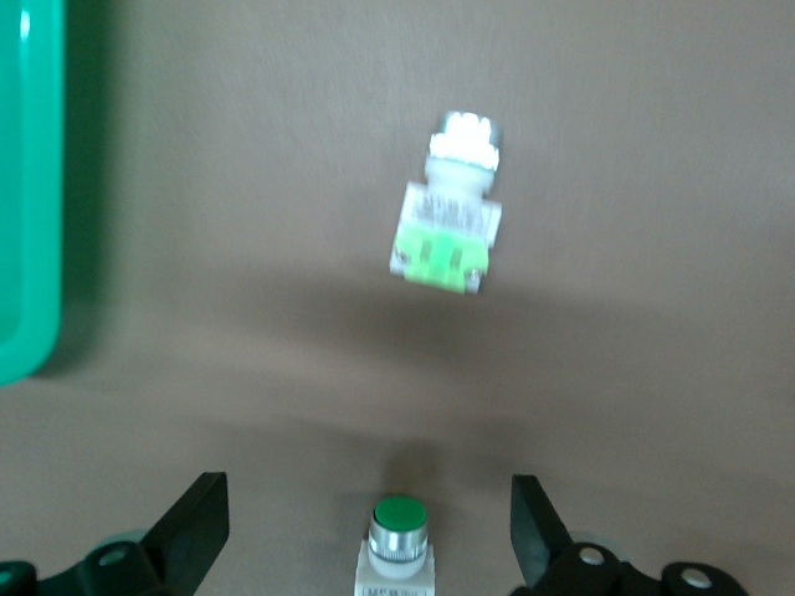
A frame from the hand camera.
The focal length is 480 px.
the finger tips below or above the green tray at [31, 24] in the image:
Below.
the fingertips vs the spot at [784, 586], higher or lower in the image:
Higher.
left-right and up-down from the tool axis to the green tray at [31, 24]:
Left: 11 cm, then up: 16 cm.
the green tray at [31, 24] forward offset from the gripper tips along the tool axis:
1 cm.
